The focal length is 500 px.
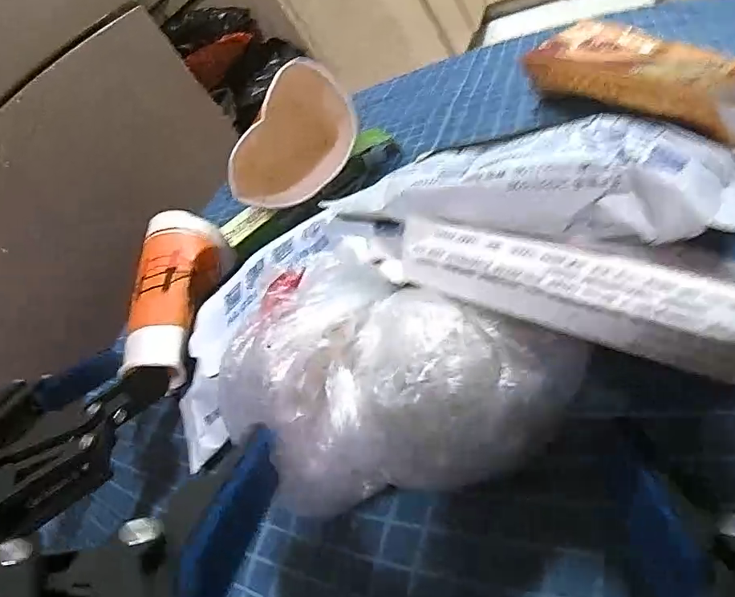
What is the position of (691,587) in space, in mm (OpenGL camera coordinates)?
(48, -45, -53)

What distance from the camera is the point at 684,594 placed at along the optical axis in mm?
55

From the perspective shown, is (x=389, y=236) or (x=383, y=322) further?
(x=389, y=236)

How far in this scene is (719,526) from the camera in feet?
0.199

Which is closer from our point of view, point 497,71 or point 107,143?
point 497,71

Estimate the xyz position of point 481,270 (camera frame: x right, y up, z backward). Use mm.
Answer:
(27, 7, -115)

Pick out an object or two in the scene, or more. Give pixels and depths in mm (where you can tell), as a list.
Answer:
- long white box [607,297]: 90 mm
- brown snack wrapper [671,88]: 143 mm
- clear crumpled plastic bag [390,393]
- grey mailer bag [566,184]: 121 mm

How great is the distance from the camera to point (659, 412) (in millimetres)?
110

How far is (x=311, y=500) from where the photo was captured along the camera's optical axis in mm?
121

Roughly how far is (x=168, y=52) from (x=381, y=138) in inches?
18.49

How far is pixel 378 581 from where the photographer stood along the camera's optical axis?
4.90 inches

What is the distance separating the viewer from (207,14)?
885 mm

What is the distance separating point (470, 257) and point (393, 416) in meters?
0.043

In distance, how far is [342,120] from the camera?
248 millimetres

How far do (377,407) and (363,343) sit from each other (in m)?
0.017

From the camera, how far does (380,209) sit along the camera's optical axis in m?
0.166

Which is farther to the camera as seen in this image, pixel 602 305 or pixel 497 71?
pixel 497 71

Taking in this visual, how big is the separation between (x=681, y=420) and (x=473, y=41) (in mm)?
2086
